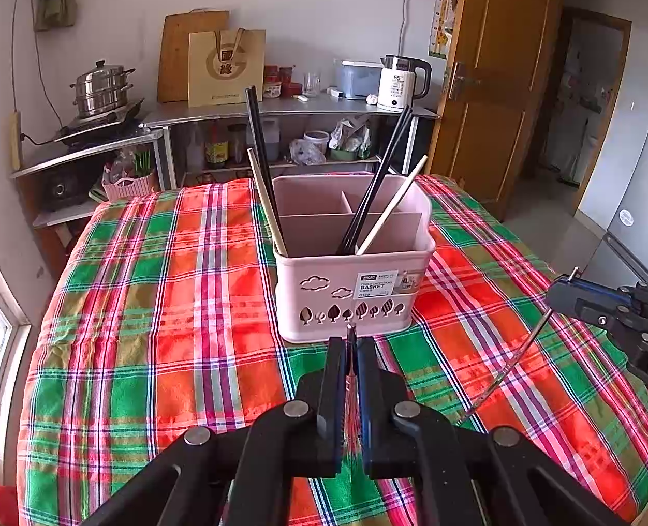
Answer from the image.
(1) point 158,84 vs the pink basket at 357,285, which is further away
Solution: point 158,84
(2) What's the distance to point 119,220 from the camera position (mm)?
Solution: approx. 477 mm
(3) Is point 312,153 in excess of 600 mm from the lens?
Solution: yes
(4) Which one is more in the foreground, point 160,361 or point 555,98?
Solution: point 160,361
